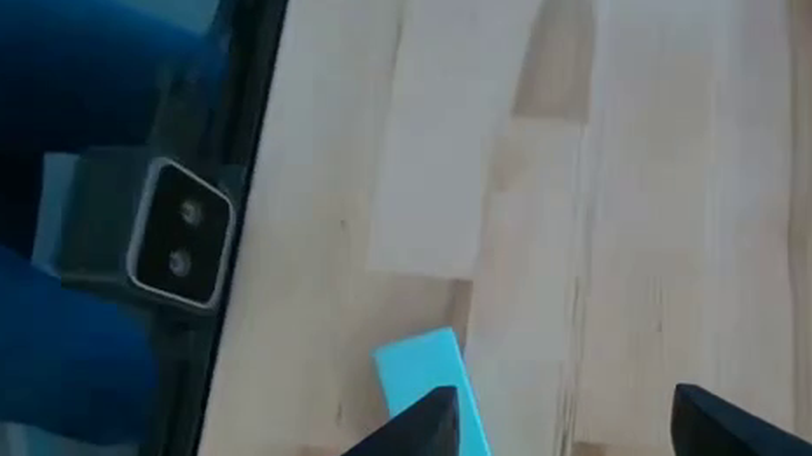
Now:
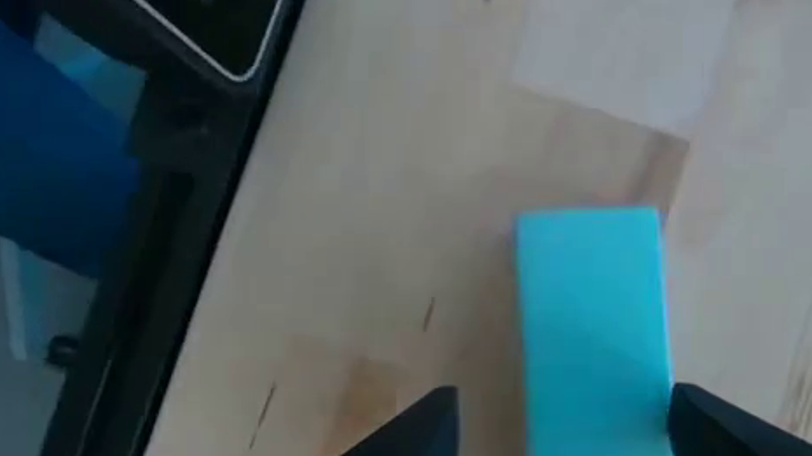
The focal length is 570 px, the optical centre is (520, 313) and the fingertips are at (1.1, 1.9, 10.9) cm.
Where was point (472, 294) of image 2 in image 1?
[360, 397]
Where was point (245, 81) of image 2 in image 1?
[210, 306]
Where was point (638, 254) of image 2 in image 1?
[446, 360]
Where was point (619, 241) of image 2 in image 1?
[433, 355]
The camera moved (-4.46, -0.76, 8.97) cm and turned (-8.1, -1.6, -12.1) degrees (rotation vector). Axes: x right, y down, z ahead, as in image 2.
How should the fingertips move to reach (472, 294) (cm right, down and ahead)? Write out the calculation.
In image 1: (360, 397)
Lens distortion: small
Without the rotation = (360, 397) rotated by (8.1, 1.6, 12.1) degrees = (373, 283)
Parallax in x = 373 - 472 = -99 px
Pixels from centre = 373 - 520 = -147 px
Depth = (focal length * move right - pixels from centre * move ahead) / parallax = (570 * (-4.46) - (-147) * 8.97) / (-99) = (-2542.2 - (-1318.59)) / (-99) = -1223.61 / (-99) = 12.4 cm
Right of the camera = (x - centre x) * depth / focal length = (472 - 520) * 12.4 / 570 = -1.0 cm
Down from the camera = (y - centre y) * depth / focal length = (294 - 313) * 12.4 / 570 = -0.4 cm
From the fingertips = (right, down, depth) - fingertips = (-1.0, -0.4, 12.4) - (1.1, 1.9, 10.9) = (-2.1, -2.3, 1.5) cm
Would closing now pinch that exact spot? no
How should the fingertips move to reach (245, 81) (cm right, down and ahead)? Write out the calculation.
In image 1: (210, 306)
Lens distortion: small
Without the rotation = (210, 306) rotated by (8.1, 1.6, 12.1) degrees = (241, 162)
Parallax in y = 162 - 81 = 81 px
Pixels from centre = 162 - 313 = -151 px
Depth = (focal length * move down - pixels from centre * move ahead) / parallax = (570 * (-0.76) - (-151) * 8.97) / 81 = (-433.2 - (-1354.47)) / 81 = 921.27 / 81 = 11.4 cm
Right of the camera = (x - centre x) * depth / focal length = (245 - 520) * 11.4 / 570 = -5.5 cm
Down from the camera = (y - centre y) * depth / focal length = (81 - 313) * 11.4 / 570 = -4.6 cm
From the fingertips = (right, down, depth) - fingertips = (-5.5, -4.6, 11.4) - (1.1, 1.9, 10.9) = (-6.6, -6.5, 0.5) cm
Would closing now pinch that exact spot? no
